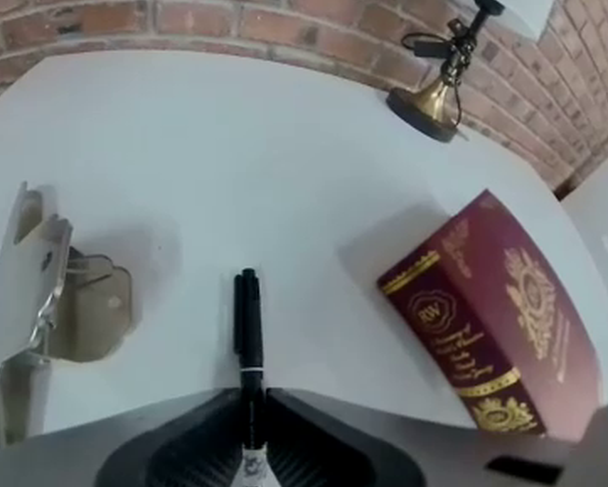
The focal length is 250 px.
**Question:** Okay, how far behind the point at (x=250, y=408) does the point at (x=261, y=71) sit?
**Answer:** ~22.6 cm.

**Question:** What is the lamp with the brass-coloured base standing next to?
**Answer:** A brick wall

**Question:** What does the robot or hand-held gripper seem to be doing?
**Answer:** It seems to be picking up or holding a black pen over a white table.

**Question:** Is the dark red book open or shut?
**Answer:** The dark red book is shut.

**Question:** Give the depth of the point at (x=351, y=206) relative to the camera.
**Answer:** ~20.3 cm.

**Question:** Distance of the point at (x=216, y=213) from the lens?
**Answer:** ~15.3 cm.

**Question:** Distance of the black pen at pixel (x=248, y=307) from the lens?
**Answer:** ~12.2 cm.

